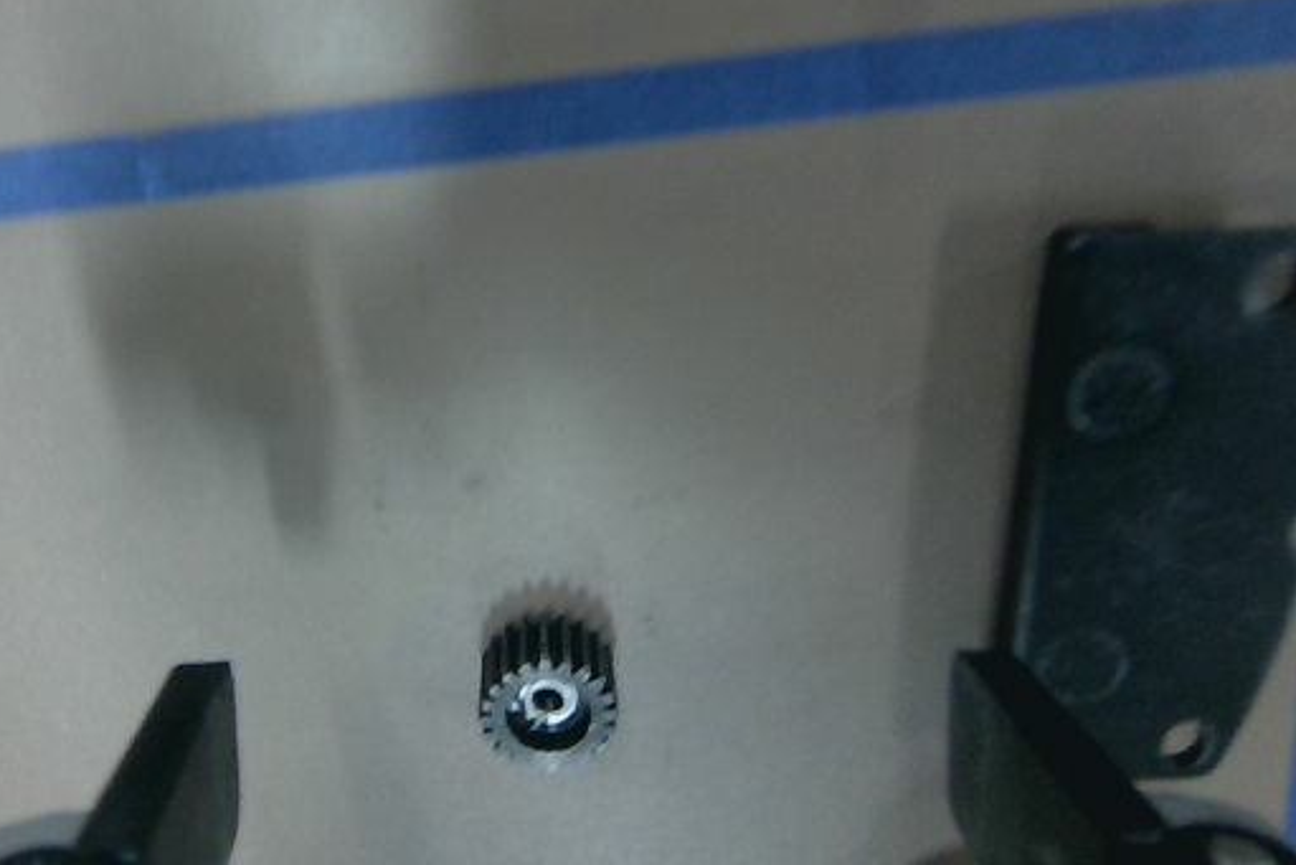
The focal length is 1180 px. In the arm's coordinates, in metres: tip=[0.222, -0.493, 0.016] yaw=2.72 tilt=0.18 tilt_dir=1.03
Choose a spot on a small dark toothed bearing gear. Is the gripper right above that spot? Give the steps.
Small dark toothed bearing gear: at (546, 668)
Spot straight below the gripper: (577, 582)
Gap right in the image: about -0.005 m
Gap up in the image: about -0.010 m
Image right, in the arm's axes = (cos(yaw), sin(yaw)) = (cos(2.72), sin(2.72)) = (-0.912, 0.409)
Image up, in the arm's axes = (-sin(yaw), cos(yaw)) = (-0.409, -0.912)
Move = gap right * image right + gap up * image up = -0.005 * (-0.912, 0.409) + (-0.010) * (-0.409, -0.912) = (0.009, 0.007) m
New position = tip + move = (0.222, -0.493) + (0.009, 0.007) = (0.231, -0.486) m
Length of the move = sqrt(0.009^2 + 0.007^2) = 0.011 m
Lined up (within 0.02 m)? 0.011 < 0.02, so yes
